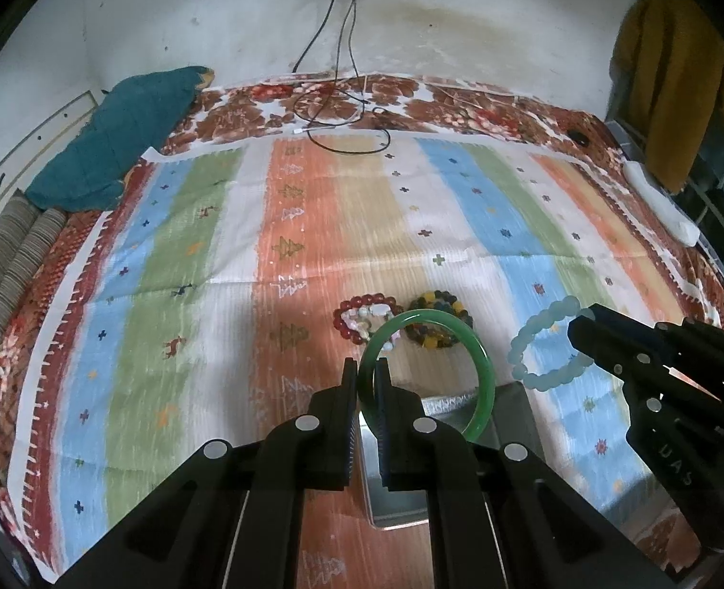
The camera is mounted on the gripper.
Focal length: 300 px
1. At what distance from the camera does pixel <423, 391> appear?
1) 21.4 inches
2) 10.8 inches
2
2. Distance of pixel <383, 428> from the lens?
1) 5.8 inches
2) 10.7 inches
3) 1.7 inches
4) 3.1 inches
4
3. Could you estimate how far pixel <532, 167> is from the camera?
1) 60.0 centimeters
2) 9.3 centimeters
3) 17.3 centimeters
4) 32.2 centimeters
1
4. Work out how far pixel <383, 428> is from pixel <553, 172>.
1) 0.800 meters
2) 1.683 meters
1
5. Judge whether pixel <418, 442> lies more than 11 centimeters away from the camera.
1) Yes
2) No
2
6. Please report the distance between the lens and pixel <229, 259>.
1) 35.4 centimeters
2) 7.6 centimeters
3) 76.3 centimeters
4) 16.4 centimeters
1
